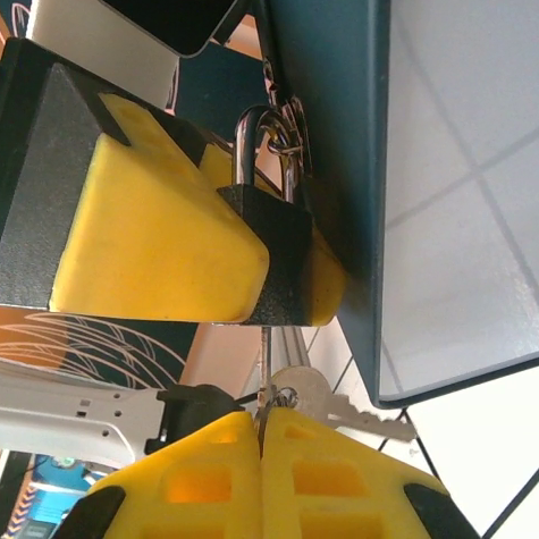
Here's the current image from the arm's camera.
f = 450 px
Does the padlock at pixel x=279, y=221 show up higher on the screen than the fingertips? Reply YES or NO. YES.
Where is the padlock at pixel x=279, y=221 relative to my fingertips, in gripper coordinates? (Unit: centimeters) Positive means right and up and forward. (0.4, 3.9, 2.1)
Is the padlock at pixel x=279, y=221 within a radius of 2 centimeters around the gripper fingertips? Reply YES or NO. NO.
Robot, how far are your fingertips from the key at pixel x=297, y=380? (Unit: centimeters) 1.8
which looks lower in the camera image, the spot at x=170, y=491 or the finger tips The spot at x=170, y=491.
